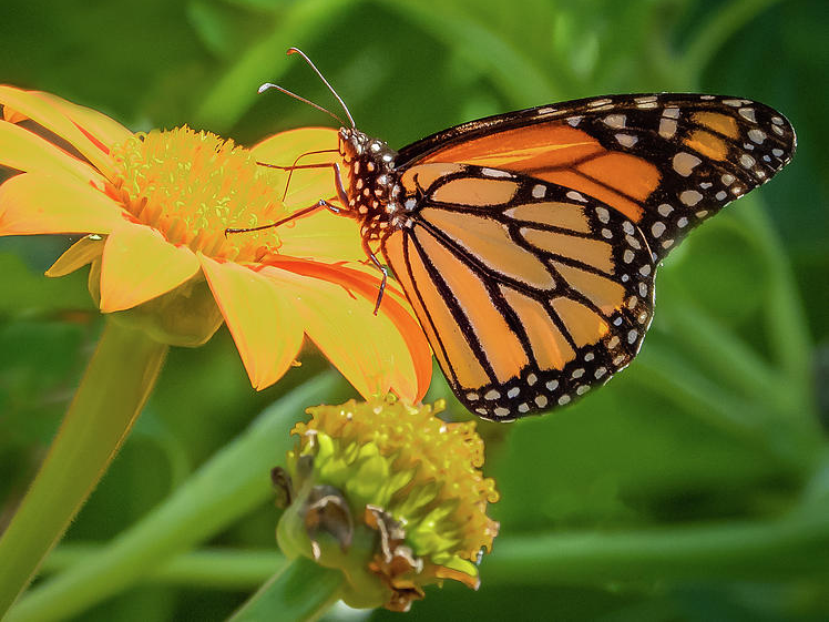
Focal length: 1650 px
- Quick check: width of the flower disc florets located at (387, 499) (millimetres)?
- About 22 mm, judging by the image.
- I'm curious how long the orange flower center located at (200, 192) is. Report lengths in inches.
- close to 0.9 in
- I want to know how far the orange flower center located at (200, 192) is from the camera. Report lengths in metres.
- Depth: 0.188 m.
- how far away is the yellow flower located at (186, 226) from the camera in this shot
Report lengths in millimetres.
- I'd estimate 183 mm.
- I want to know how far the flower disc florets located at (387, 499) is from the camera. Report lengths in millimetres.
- That's 171 mm.
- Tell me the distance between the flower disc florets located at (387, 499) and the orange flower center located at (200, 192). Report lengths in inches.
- approx 1.7 in
